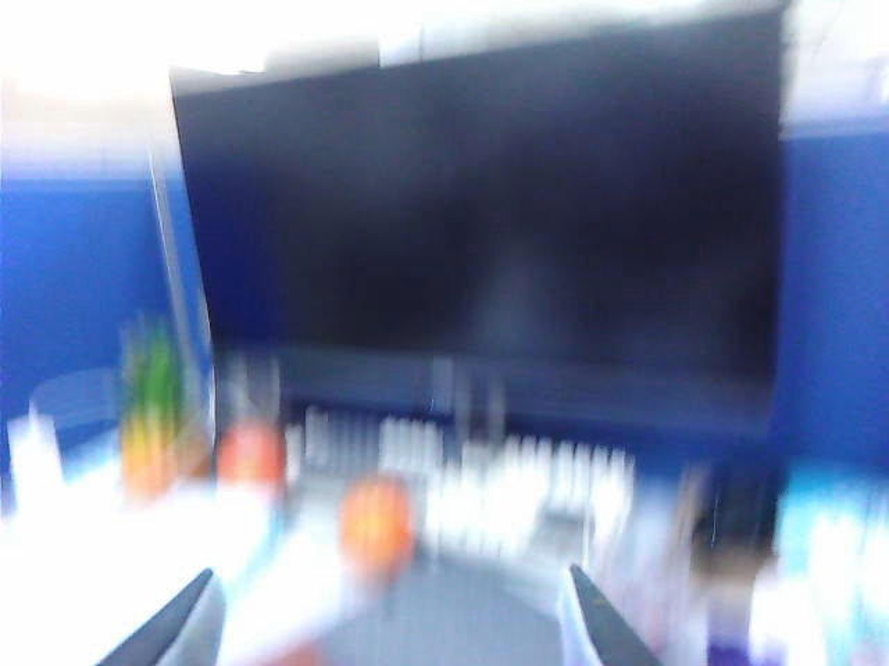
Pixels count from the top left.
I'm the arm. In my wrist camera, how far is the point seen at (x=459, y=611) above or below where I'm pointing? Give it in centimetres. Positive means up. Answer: -37.1
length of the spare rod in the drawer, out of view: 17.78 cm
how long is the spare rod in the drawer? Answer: the spare rod is 17.78 cm long.
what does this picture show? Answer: it's a very blurry shot of a big dark screen-like panel against a blue background, with a cluttered surface below it and two gripper fingers at the bottom edge.
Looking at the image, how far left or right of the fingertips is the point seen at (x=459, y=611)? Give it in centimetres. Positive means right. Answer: +0.9
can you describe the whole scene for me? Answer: the view is smeared by motion blur, with a large dark rectangular panel taking up most of the upper part and blue on both sides of it. below it there's a cluttered area with orange and reddish round blobs, a row of white shapes, and something green and yellow on the left. the tips of two gripper fingers poke in at the bottom.
